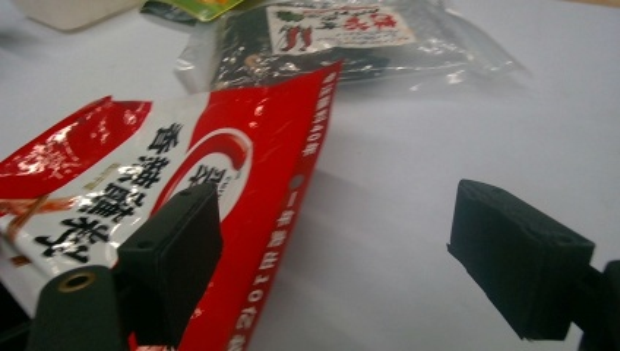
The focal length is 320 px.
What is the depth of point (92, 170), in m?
0.218
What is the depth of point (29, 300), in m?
0.162
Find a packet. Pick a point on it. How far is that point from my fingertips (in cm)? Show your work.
Where the fingertips would meet: at (334, 193), depth ≈ 11.2 cm
Packet: at (392, 38), depth ≈ 26.4 cm
Forward = object depth - fingertip depth = 26.4 - 11.2 = 15.2 cm
Right of the fingertips ≈ 6.1 cm
Down from the fingertips ≈ -12.0 cm
Total distance = √(forward² + right² + down²) = √(15.2² + 6.1² + (-12.0)²) = 20.3 cm
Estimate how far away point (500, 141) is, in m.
0.216
